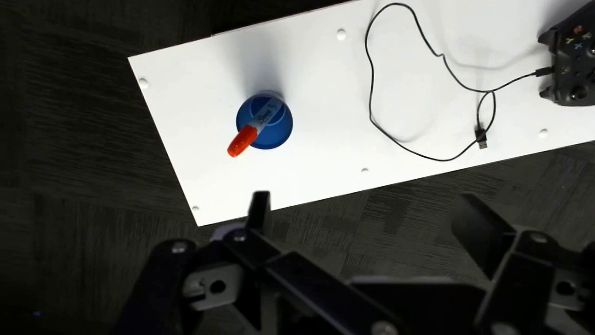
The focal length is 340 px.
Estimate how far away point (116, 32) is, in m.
1.034
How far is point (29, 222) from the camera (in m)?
1.291
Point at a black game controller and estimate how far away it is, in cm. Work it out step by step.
Pixel: (569, 38)
Opposite edges: (566, 18), (566, 105)
Span in the image = 105 - 18 = 87 px
Actual span ~ 12.0 cm
Distance from the camera = focal length * actual span / span in the image = 340 * 12.0 / 87 = 46.9 cm
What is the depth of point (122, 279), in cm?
143.2
